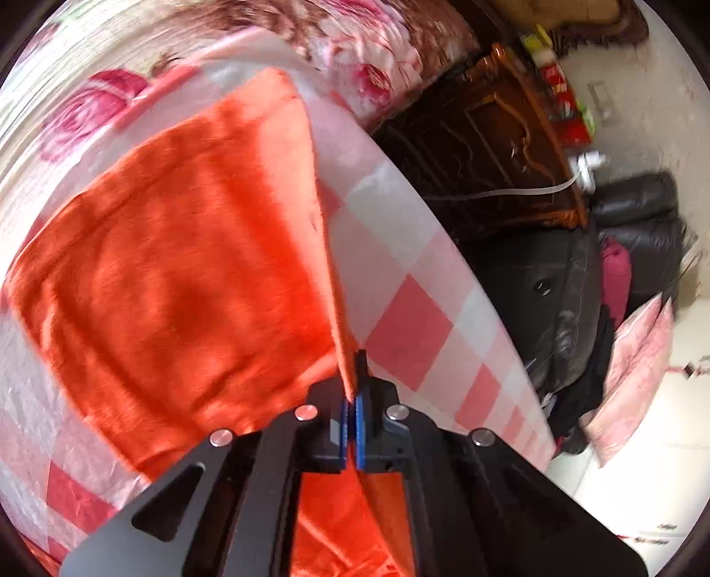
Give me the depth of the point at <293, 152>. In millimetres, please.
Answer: 112
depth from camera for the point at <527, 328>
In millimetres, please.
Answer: 583
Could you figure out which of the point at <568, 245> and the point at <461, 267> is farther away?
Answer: point at <568, 245>
